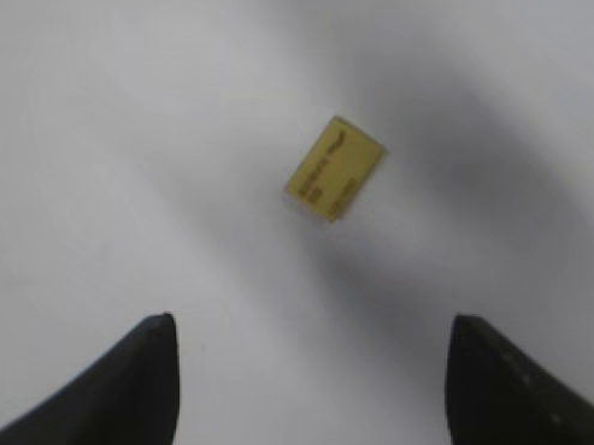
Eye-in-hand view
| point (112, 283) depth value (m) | 0.23 |
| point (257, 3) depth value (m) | 0.21 |
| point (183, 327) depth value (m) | 0.23 |
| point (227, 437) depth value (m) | 0.24 |
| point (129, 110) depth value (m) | 0.22 |
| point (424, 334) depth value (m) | 0.22 |
